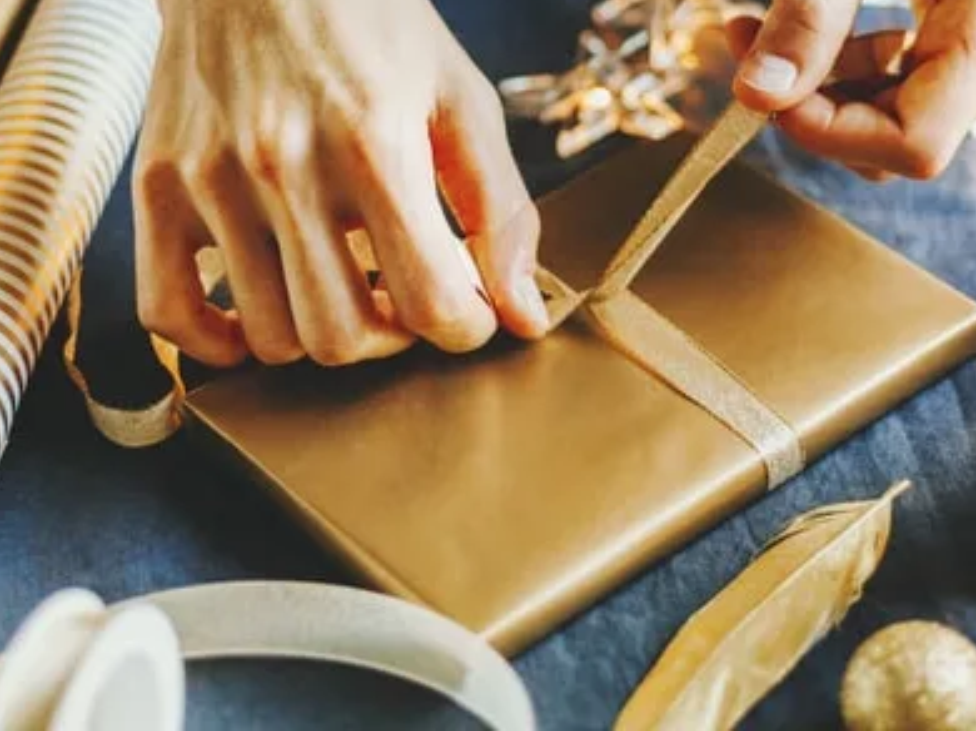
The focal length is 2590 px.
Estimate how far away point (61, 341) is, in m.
0.940
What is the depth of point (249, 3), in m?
0.906
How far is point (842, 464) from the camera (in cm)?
88.9
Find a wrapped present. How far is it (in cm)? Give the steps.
Position in the image: (599, 396)
Edges: (299, 516), (929, 276)
Apparent size = √((929 - 299)² + (516 - 276)²) = 674 px
Physical size ≈ 22.9 cm
Depth = focal length × physical size / apparent size = 2590 × 22.9 / 674 = 88.0 cm
